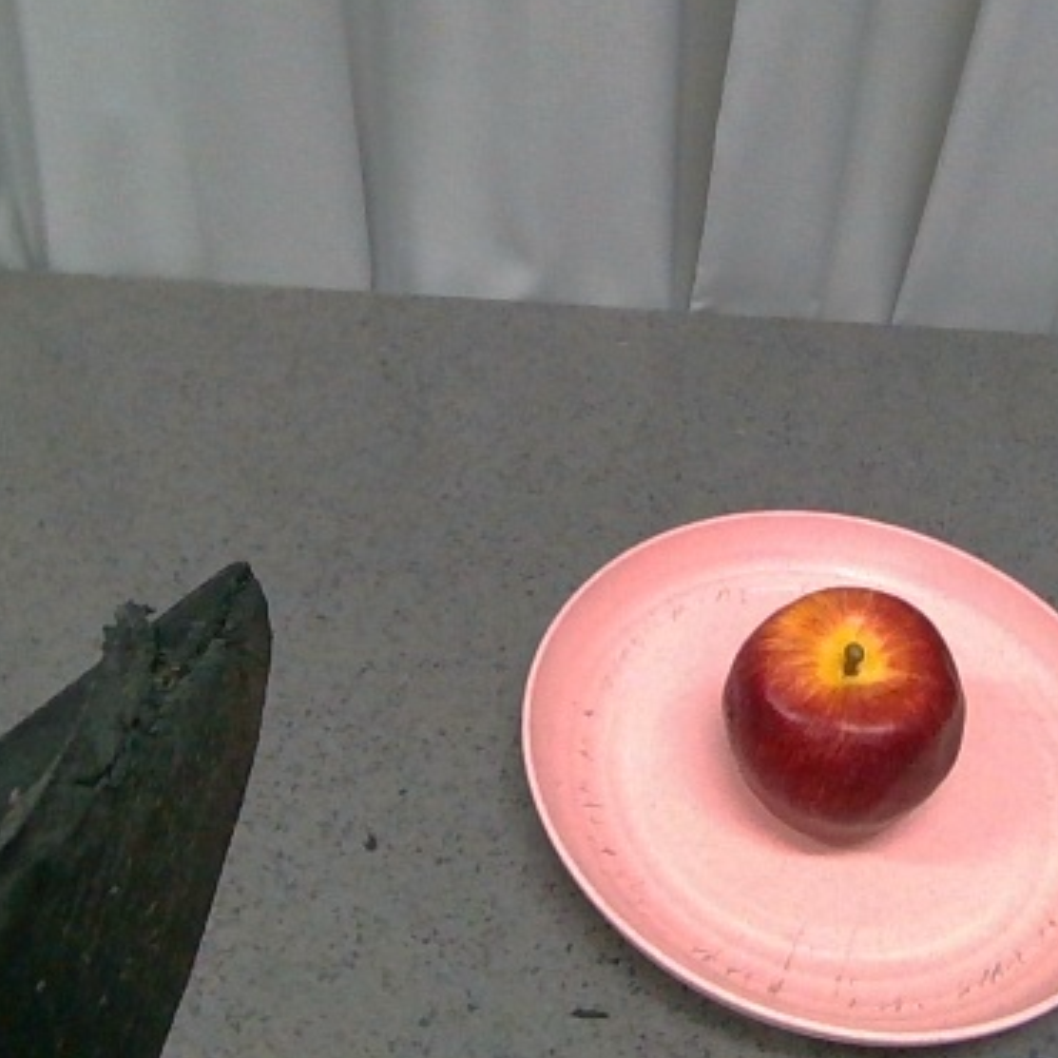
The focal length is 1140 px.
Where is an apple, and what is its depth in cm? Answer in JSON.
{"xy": [845, 711], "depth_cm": 36.1}
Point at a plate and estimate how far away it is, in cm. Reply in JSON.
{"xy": [999, 862], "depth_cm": 39.3}
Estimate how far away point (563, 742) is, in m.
0.416
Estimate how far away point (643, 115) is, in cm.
64.3
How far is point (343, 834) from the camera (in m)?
0.393
